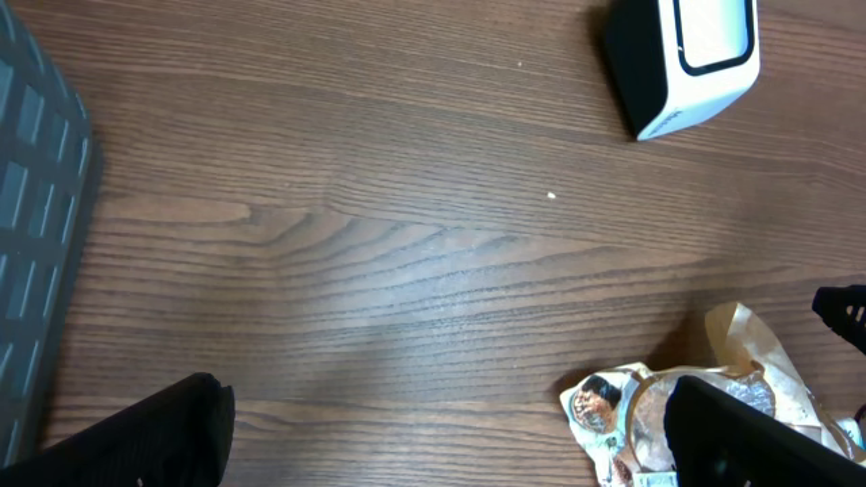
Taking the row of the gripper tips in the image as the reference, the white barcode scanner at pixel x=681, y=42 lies above it.
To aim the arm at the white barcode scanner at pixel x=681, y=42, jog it 17 cm right and 7 cm up.
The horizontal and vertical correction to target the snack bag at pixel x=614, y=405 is 12 cm right and 16 cm down.
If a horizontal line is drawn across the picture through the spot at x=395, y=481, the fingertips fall above it.
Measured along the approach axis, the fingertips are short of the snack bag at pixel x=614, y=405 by 15 cm.
